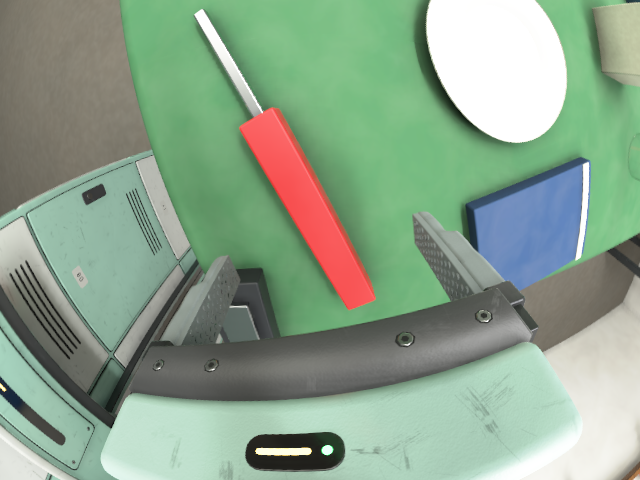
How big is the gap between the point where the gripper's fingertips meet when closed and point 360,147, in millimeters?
94

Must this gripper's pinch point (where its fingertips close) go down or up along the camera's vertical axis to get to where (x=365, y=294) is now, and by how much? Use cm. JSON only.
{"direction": "down", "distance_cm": 4.3}

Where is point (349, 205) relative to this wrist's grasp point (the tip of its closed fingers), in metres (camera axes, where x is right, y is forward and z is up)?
(0.024, 0.064, 0.034)

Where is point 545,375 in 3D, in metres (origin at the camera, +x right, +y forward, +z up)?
(0.045, 0.033, -0.027)

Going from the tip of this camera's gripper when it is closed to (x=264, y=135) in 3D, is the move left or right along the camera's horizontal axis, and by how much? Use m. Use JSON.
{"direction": "left", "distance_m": 0.038}

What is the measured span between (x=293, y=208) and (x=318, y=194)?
2.1 cm

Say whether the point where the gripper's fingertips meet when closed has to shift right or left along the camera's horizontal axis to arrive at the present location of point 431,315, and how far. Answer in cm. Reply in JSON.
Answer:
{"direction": "right", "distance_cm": 2.7}

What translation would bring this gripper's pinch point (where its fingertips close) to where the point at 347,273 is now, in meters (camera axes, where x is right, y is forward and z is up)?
(0.022, 0.062, -0.022)

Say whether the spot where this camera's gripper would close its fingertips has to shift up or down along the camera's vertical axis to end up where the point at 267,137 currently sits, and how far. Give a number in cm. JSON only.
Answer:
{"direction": "up", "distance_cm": 7.4}

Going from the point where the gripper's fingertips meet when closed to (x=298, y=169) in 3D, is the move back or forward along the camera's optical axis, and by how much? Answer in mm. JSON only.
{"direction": "forward", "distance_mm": 23}

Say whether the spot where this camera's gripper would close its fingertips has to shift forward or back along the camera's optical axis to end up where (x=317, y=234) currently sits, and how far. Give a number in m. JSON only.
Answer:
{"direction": "forward", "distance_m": 0.046}

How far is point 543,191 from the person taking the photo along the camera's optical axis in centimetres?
18.7

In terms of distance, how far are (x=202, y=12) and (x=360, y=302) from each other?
10.87 inches

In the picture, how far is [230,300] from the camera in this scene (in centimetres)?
14.2

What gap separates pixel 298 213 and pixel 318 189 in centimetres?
2.3

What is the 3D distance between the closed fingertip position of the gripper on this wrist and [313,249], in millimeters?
52

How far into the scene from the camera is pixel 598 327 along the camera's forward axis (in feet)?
4.848

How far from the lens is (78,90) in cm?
73.4

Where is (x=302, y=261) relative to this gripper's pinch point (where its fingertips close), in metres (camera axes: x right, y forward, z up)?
(-0.017, 0.090, -0.015)

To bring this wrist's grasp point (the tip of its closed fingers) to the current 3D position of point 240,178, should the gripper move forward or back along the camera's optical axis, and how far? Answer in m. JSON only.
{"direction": "forward", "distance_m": 0.053}
